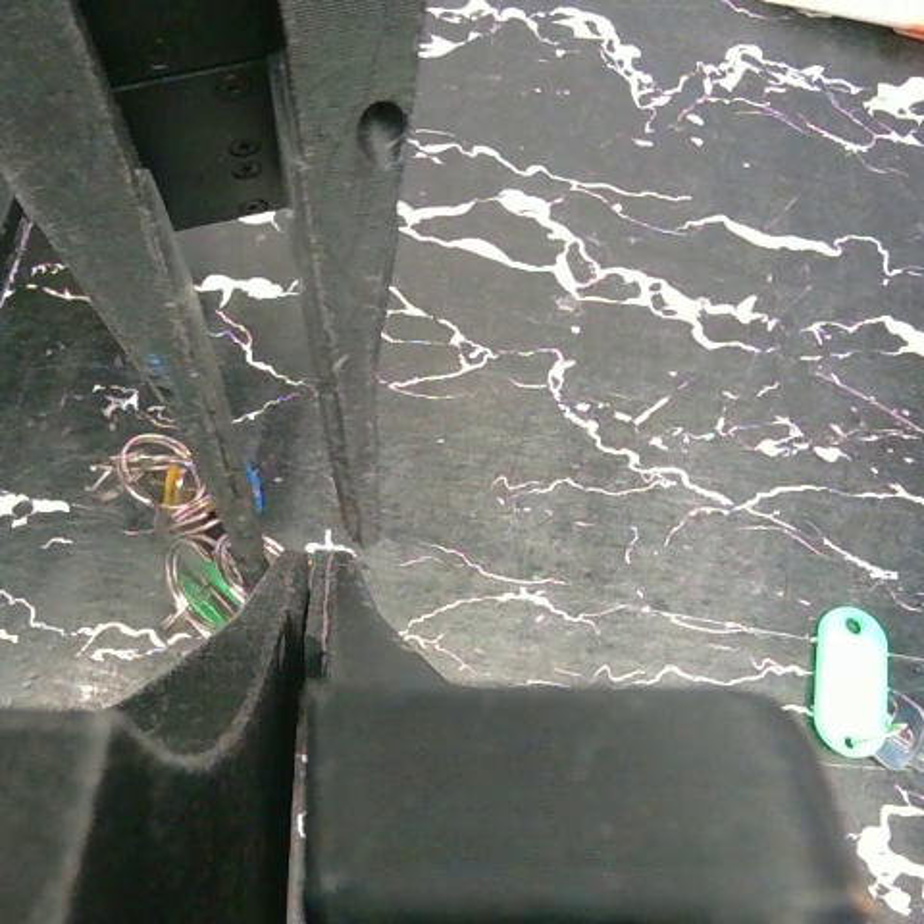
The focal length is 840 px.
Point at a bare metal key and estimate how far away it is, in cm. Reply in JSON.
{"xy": [907, 751], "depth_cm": 26.4}
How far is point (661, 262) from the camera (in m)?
0.325
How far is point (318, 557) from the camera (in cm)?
27.4
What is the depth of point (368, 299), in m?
0.139
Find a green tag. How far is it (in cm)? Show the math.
Location: (849, 653)
Endpoints: (850, 607), (850, 757)
Span in pixels = 757 − 607 = 150 px
Actual span ≈ 4.9 cm
Distance = focal length × actual span / span in pixels = 840 × 4.9 / 150 = 27.4 cm
